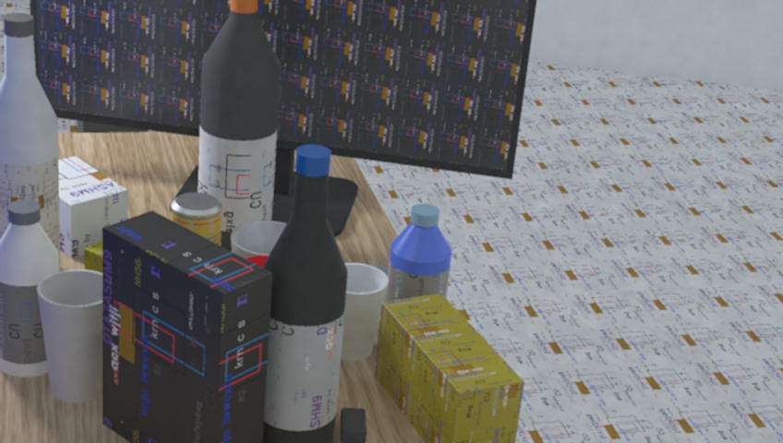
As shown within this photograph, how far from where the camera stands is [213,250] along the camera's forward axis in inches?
47.76

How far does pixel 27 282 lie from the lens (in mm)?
1341

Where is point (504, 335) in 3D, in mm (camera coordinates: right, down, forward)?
(259, 261, 3197)

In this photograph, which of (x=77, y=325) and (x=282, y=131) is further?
(x=282, y=131)

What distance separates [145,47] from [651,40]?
11.174 feet

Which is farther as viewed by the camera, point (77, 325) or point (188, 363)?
point (77, 325)

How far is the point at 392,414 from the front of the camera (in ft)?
4.538

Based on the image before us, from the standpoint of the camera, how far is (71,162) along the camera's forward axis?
1.687 m

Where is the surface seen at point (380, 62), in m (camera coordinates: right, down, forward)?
(-0.013, -0.193, 1.695)

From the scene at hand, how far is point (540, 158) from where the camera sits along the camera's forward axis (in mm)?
4165

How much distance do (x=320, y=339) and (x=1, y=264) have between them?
1.091ft

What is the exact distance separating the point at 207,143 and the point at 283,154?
0.649 feet

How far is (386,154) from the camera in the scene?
174.6 centimetres

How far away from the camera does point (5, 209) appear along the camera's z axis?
1499 mm

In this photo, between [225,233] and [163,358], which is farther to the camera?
[225,233]

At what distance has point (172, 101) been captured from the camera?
1.754 metres

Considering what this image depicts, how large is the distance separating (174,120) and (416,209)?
441 mm

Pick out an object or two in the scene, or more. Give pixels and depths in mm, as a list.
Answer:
- box (182, 336): 1200 mm
- monitor (331, 77): 1712 mm
